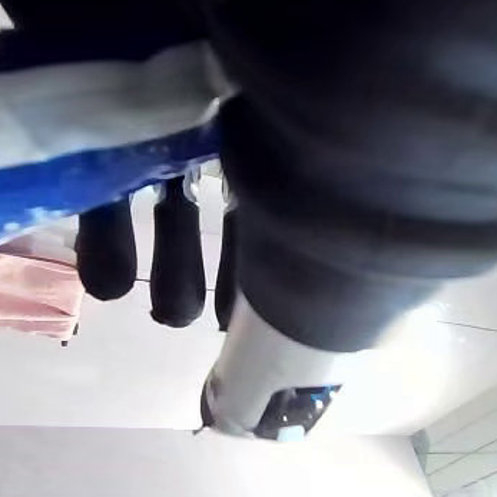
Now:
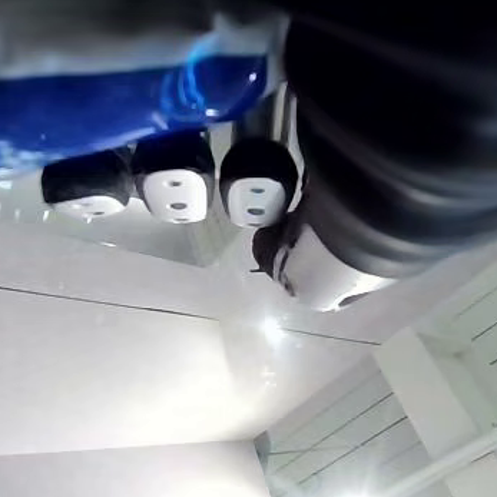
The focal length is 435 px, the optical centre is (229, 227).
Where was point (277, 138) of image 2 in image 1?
moved
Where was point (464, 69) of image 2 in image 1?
on the gripper
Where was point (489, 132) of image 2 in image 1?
on the gripper
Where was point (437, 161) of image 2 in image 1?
on the gripper
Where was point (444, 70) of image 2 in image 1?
on the gripper
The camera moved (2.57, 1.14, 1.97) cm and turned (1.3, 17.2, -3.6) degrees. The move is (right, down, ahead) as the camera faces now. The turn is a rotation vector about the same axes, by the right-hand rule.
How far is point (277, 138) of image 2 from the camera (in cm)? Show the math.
Match in image 1: it moved, so can't triangulate
Depth ≈ 11.3 cm
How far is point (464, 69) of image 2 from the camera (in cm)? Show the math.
Match in image 1: it moves with the camera, so can't triangulate
Depth ≈ 5.2 cm
